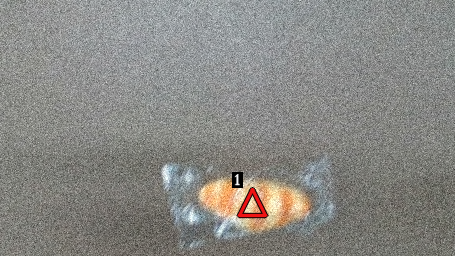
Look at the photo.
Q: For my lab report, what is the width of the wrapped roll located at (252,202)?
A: 6.3 centimetres
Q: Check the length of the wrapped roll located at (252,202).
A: 13.2 centimetres
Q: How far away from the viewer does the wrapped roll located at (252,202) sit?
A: 55.0 centimetres
